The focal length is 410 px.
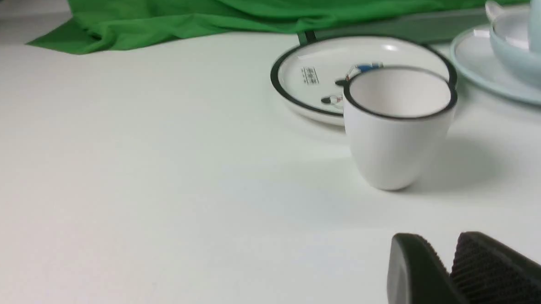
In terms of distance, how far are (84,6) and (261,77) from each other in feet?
0.970

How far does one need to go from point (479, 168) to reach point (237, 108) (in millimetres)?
236

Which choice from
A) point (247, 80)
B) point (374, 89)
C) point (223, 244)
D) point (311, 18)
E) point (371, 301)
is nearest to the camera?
point (371, 301)

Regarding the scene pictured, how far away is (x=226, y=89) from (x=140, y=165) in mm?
148

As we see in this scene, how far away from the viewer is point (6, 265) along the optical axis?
0.288 m

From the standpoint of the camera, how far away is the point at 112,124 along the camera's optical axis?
0.427 meters

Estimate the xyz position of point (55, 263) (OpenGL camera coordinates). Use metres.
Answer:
(-0.147, -0.077, -0.287)

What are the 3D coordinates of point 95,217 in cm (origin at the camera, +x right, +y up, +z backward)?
(-13.4, -5.0, -32.1)

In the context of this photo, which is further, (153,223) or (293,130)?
(293,130)

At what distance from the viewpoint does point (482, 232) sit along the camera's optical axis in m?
0.285

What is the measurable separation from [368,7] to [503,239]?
40.9cm

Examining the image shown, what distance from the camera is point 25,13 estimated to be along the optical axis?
29.13 inches

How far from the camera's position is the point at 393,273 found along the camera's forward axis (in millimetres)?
113

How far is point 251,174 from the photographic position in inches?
13.72

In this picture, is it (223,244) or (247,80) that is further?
(247,80)

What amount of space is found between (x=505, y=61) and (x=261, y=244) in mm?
313

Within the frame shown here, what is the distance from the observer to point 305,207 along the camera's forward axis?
1.030 ft

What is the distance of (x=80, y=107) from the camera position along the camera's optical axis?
0.459 m

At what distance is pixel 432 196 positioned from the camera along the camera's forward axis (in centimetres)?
31.5

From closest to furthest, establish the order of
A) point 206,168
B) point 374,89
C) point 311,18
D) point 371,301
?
1. point 371,301
2. point 374,89
3. point 206,168
4. point 311,18

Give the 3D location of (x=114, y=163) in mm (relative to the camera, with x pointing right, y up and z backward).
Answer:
(-139, -11, -374)

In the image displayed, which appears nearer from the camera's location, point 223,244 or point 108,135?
point 223,244

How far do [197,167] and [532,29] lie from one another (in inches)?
13.74
